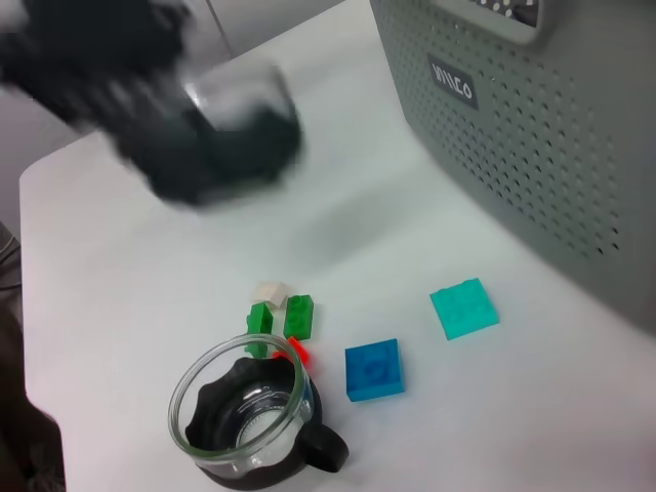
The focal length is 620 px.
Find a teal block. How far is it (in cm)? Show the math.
Location: (465, 310)
Endpoints: (438, 317), (489, 299)
Size in pixels = √((489 - 438)² + (317 - 299)²) = 54 px
True size ≈ 3.1 cm
Depth = focal length · true size / size in pixels = 620 · 3.1 / 54 = 35.6 cm
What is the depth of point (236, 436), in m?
0.363
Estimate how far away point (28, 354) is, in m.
0.489
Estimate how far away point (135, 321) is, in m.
0.476
